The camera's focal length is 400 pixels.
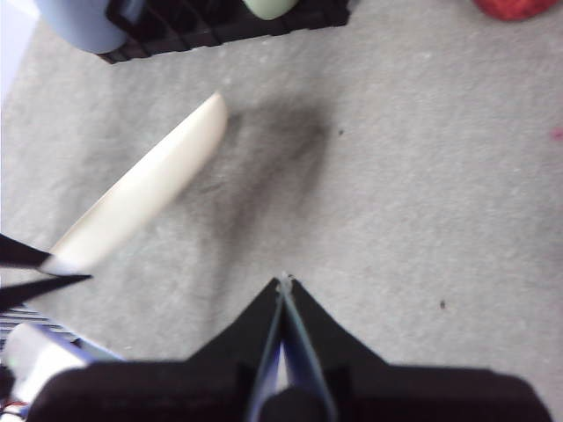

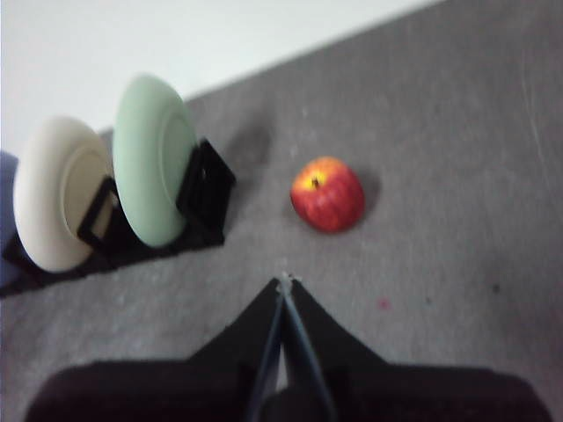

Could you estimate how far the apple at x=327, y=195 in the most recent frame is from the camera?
375 millimeters.

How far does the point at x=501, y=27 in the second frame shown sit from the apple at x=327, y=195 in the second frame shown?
358 millimeters.

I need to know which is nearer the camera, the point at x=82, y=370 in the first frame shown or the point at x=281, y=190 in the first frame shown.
The point at x=82, y=370 in the first frame shown.

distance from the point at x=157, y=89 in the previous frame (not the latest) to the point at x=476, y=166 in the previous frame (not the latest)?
407 millimeters.

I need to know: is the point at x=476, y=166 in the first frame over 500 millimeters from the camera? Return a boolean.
False

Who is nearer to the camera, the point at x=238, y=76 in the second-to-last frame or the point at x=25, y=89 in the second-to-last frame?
The point at x=238, y=76 in the second-to-last frame.

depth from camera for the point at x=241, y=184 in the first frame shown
396 millimeters.

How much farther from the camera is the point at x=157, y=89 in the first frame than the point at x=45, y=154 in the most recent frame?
83 millimeters.

